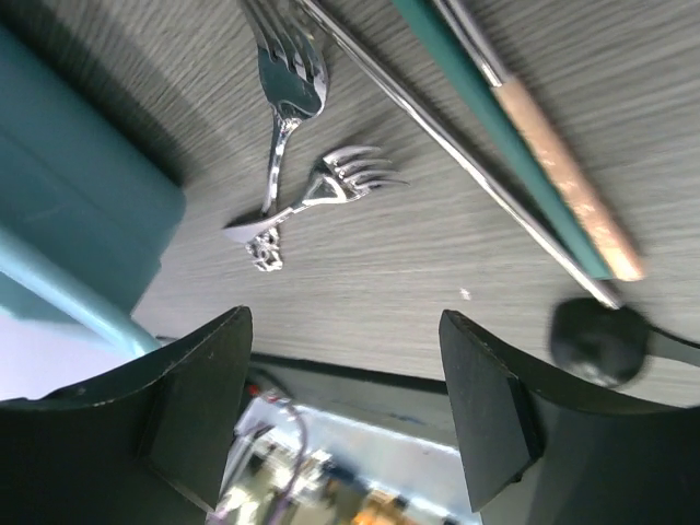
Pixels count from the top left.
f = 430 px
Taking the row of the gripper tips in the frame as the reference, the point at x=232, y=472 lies below it.
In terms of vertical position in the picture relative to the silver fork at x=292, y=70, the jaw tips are further down.
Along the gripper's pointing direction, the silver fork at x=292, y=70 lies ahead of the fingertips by 6 centimeters.
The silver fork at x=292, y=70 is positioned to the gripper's left.
